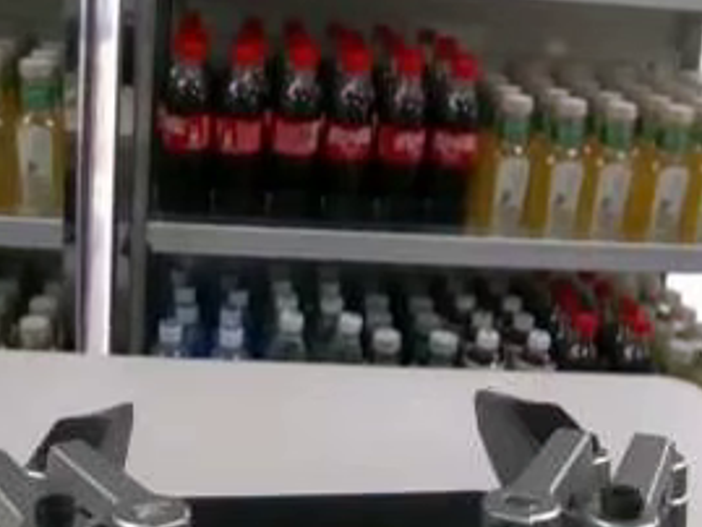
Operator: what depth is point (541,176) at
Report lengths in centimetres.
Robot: 117.2 centimetres
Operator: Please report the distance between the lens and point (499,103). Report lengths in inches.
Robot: 45.3 inches
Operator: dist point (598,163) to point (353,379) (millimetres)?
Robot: 687 millimetres
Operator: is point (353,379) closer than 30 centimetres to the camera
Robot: no
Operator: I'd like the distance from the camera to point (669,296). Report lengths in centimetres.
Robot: 142.1 centimetres
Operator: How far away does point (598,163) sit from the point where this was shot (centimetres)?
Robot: 117.5 centimetres
